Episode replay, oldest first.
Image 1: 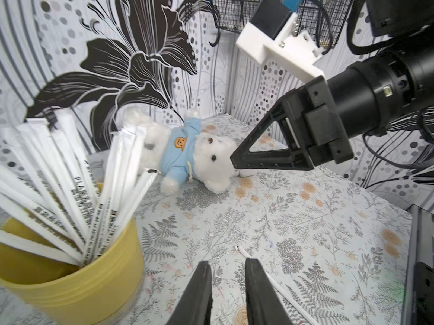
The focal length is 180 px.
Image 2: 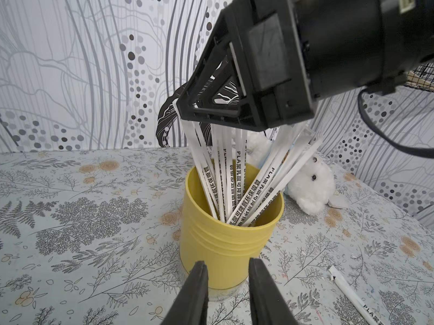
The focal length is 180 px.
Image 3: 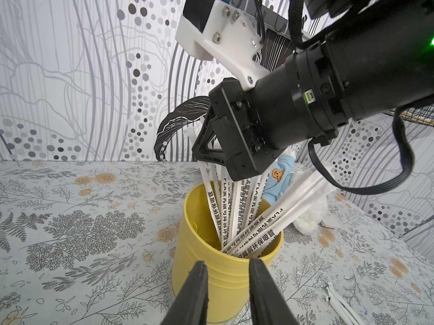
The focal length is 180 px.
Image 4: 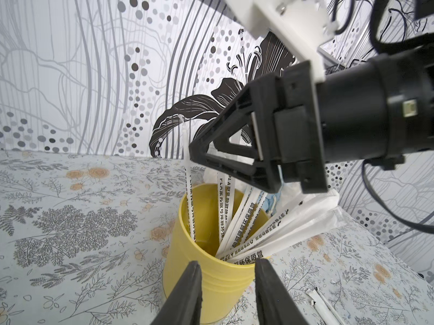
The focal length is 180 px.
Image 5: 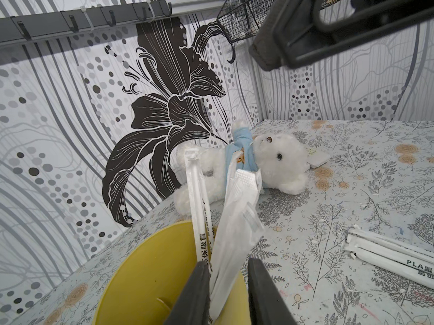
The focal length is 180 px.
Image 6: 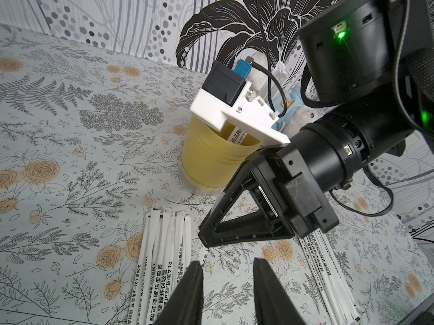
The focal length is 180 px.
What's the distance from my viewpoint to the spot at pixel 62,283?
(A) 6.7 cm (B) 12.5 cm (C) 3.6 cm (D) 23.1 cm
(D) 23.1 cm
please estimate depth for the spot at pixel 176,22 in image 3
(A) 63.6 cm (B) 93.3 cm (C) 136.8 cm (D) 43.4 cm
(D) 43.4 cm
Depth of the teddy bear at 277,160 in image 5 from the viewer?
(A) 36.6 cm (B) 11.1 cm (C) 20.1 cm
(A) 36.6 cm
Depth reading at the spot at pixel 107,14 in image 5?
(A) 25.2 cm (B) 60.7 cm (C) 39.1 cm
(C) 39.1 cm
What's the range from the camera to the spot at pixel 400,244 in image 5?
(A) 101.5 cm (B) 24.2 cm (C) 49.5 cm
(B) 24.2 cm
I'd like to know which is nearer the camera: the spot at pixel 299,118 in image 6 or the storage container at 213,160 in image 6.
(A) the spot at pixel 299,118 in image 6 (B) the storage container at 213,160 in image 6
(B) the storage container at 213,160 in image 6
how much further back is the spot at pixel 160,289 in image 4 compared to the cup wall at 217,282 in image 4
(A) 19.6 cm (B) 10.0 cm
(B) 10.0 cm
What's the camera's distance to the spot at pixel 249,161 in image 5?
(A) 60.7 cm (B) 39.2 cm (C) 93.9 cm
(B) 39.2 cm
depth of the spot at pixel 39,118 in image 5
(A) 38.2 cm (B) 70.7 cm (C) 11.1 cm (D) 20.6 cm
(A) 38.2 cm
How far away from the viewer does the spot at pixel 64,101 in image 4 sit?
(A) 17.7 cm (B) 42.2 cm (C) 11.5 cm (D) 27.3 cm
(B) 42.2 cm
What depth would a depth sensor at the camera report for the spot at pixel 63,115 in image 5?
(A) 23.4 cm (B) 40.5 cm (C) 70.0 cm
(B) 40.5 cm
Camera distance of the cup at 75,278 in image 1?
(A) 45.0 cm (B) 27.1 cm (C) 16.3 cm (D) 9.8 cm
(C) 16.3 cm
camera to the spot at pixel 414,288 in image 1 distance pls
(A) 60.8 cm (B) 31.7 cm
(B) 31.7 cm
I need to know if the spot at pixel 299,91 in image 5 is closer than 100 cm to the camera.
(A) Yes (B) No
(A) Yes
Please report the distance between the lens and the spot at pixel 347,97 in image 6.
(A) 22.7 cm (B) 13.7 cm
(B) 13.7 cm
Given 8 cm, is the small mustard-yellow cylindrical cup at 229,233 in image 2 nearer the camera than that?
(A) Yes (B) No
(B) No
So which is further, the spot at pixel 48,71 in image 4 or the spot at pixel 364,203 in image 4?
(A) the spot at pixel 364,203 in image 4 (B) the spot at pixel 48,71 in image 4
(A) the spot at pixel 364,203 in image 4
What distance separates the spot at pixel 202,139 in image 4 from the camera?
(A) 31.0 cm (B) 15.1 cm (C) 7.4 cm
(B) 15.1 cm
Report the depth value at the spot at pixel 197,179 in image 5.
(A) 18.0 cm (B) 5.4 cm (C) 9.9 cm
(A) 18.0 cm
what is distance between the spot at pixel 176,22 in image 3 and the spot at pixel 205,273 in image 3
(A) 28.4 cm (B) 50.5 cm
(B) 50.5 cm
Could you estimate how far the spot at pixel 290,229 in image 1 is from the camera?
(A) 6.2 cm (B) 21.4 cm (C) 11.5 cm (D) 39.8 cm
(D) 39.8 cm
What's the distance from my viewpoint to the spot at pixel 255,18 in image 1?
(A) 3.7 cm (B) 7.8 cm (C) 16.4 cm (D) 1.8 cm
(C) 16.4 cm
